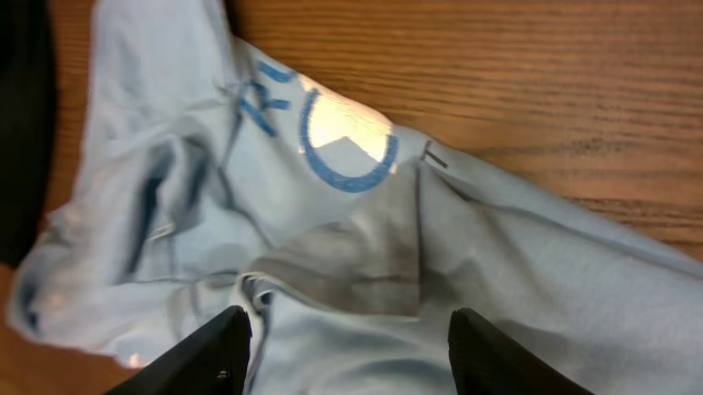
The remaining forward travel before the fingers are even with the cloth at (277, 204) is 11.0 cm.
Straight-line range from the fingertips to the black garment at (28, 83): 35.1 cm.
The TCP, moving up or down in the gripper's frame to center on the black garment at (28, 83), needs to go 3.5 cm up.
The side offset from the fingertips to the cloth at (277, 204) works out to 4.1 cm to the left.
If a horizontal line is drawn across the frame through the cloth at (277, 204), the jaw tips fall below it.
